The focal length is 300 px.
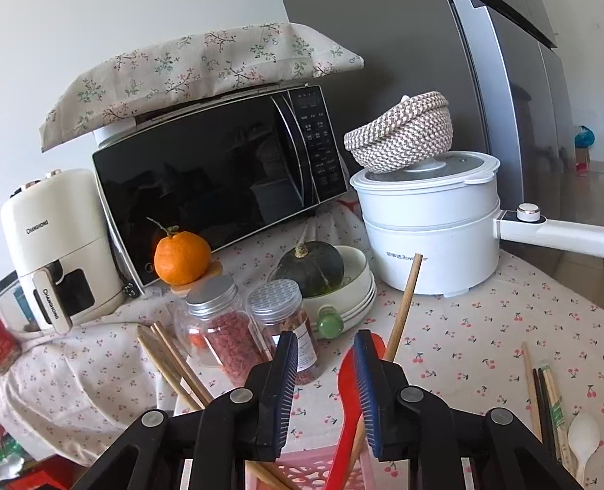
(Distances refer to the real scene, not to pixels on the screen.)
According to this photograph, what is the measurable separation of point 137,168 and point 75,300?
0.27 m

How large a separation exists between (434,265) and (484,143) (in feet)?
0.99

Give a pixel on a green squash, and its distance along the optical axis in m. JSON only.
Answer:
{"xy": [311, 267], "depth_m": 0.393}

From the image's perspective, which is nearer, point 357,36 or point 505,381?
point 505,381

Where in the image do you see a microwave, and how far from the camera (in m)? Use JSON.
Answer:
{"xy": [219, 185], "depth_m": 0.491}

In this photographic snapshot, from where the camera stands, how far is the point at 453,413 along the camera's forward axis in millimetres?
65

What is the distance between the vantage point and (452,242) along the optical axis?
1.147ft

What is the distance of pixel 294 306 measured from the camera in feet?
0.99

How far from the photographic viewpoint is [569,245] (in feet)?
0.86

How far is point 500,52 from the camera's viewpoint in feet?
1.16

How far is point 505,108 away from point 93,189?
0.79 meters

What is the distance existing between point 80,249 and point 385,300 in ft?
1.78

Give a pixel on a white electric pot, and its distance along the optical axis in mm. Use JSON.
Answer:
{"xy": [427, 233], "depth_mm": 355}

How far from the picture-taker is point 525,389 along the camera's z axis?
0.21 m

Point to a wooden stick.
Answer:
[403, 306]

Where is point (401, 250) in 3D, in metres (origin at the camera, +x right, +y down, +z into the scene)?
(0.135, 0.006, 0.390)

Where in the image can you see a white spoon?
(583, 436)

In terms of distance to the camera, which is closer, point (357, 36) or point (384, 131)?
point (384, 131)

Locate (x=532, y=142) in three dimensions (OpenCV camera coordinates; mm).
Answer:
(464, -223, 448)

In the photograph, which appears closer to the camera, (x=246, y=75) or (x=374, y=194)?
(x=374, y=194)

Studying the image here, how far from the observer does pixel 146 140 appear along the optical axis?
1.341 feet

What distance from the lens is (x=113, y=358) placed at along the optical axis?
1.362 ft
